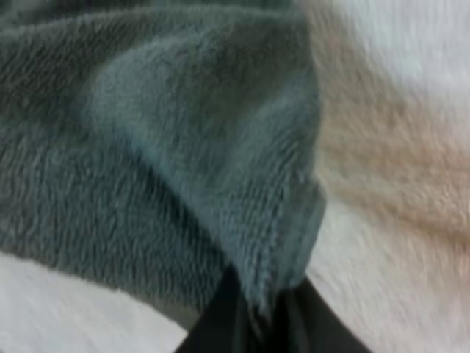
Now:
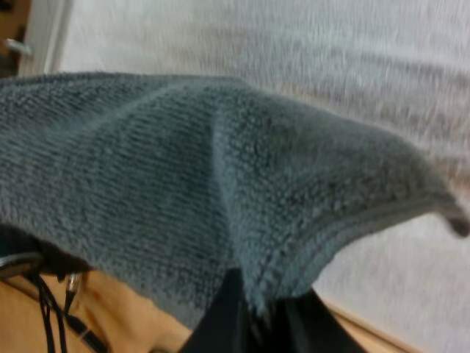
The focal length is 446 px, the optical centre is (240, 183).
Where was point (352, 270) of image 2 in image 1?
out of view
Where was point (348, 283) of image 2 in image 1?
out of view
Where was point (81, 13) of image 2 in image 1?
out of view
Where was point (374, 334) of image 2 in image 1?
out of view
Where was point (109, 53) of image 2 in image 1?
out of view
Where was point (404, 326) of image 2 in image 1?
out of view
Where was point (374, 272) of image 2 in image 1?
out of view
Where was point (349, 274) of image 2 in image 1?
out of view
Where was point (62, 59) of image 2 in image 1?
out of view
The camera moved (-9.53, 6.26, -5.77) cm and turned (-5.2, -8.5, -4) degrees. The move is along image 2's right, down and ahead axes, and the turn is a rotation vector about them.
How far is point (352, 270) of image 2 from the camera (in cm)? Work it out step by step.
Match in image 1: out of view, so can't triangulate
Depth ≈ 38.0 cm
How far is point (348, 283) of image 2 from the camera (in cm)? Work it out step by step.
Match in image 1: out of view, so can't triangulate
Depth ≈ 38.3 cm
